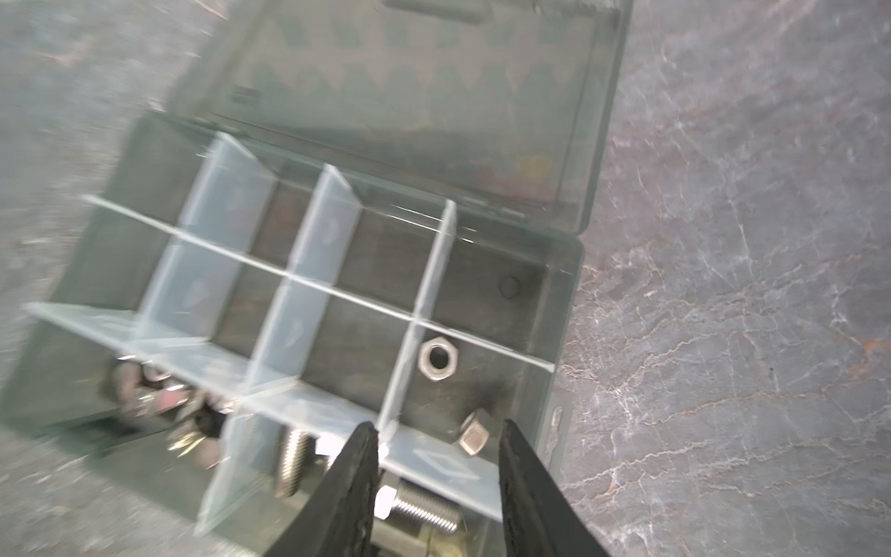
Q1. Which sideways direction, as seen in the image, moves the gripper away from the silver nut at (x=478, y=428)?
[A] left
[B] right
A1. A

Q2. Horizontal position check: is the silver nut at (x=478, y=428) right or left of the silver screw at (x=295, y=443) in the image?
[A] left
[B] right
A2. B

